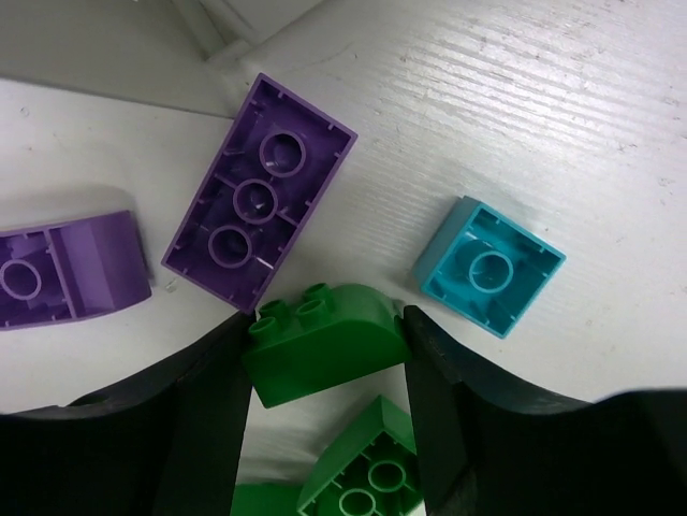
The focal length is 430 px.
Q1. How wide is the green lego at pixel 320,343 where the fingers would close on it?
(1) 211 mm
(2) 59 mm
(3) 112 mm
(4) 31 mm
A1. (4) 31 mm

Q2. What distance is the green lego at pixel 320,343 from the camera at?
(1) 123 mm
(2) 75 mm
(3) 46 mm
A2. (1) 123 mm

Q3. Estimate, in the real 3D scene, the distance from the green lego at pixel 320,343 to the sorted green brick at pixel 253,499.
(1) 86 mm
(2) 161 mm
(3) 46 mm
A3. (1) 86 mm

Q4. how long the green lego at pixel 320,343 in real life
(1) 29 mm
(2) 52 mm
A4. (2) 52 mm

